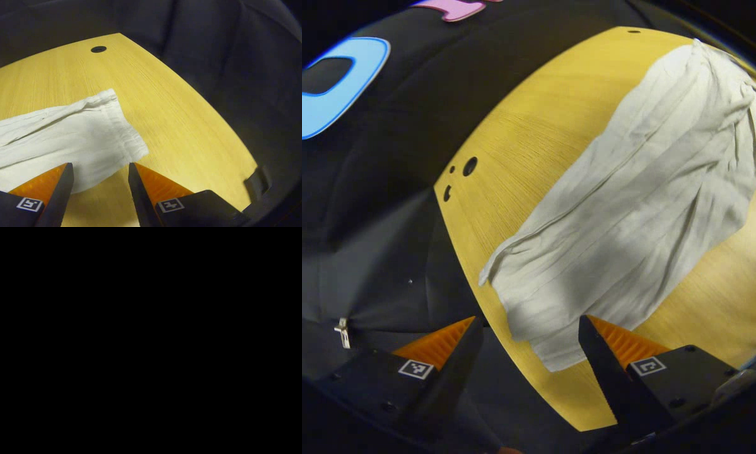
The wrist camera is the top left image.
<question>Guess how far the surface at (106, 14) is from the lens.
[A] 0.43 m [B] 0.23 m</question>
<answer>[A] 0.43 m</answer>
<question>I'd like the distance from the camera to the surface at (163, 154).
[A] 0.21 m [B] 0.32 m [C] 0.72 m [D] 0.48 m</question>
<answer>[A] 0.21 m</answer>
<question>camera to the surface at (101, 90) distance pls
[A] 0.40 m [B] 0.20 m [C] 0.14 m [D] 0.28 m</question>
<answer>[D] 0.28 m</answer>
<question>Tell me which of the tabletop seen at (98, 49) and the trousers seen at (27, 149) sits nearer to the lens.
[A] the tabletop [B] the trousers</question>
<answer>[B] the trousers</answer>
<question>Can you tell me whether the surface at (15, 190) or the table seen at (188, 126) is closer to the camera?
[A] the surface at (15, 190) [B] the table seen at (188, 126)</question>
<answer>[A] the surface at (15, 190)</answer>
